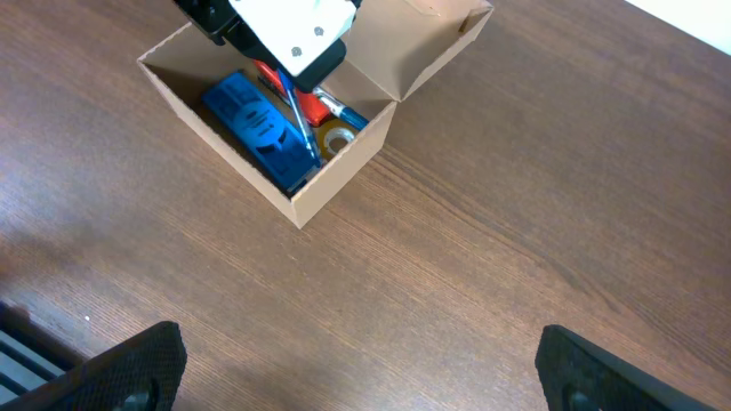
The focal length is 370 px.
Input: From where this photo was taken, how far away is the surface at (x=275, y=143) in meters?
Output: 0.392 meters
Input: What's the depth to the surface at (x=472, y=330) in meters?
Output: 0.385 meters
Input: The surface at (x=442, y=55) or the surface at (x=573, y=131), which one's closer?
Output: The surface at (x=442, y=55)
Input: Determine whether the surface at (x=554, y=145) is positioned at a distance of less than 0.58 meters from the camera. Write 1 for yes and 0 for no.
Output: 1
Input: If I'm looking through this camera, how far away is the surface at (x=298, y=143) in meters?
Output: 0.399 meters
